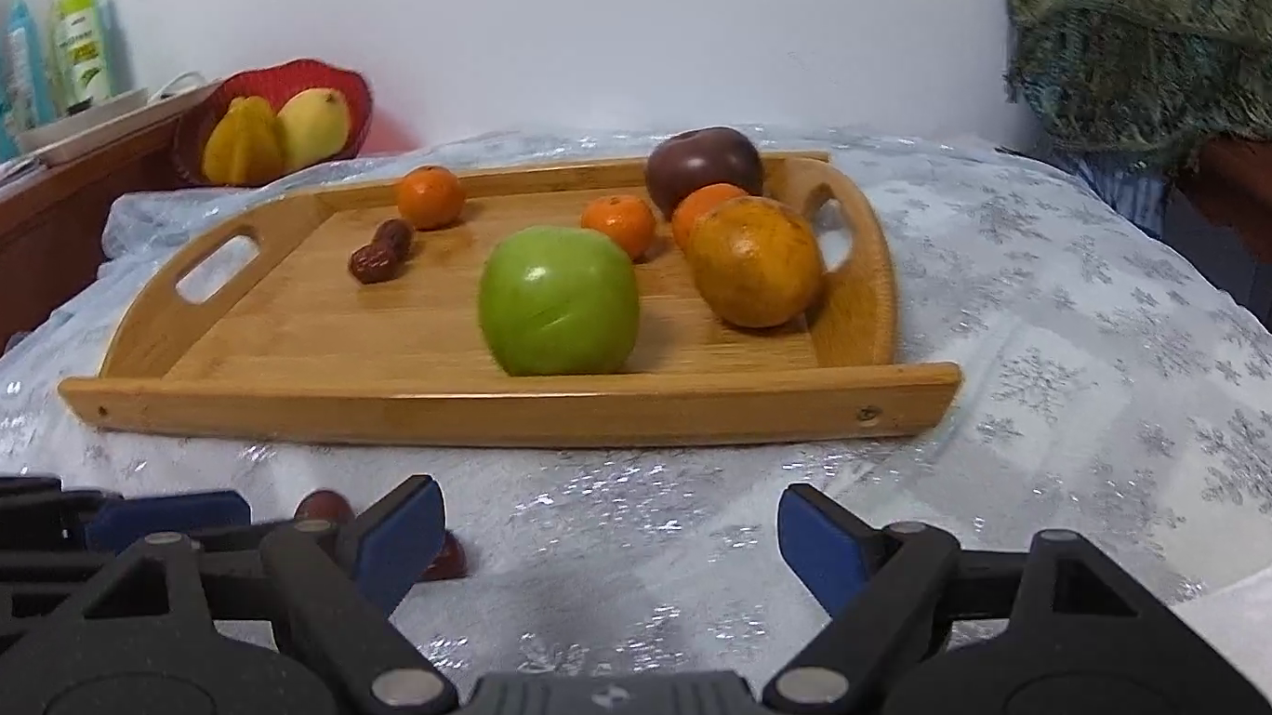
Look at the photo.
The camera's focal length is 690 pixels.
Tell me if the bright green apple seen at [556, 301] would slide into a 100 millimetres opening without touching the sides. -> yes
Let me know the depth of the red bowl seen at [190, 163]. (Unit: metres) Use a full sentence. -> The red bowl seen at [190, 163] lies at roughly 0.591 metres from the camera.
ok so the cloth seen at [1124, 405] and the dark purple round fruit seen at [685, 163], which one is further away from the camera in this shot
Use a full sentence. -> Of the cloth seen at [1124, 405] and the dark purple round fruit seen at [685, 163], the one with the larger depth is the dark purple round fruit.
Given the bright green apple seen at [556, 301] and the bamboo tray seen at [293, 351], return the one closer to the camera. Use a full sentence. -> The bright green apple seen at [556, 301] and the bamboo tray seen at [293, 351] differ in depth, and the closer of them is the bright green apple.
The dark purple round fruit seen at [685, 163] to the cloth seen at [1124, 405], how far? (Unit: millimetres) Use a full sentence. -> The real-world distance between the dark purple round fruit seen at [685, 163] and the cloth seen at [1124, 405] is approximately 246 millimetres.
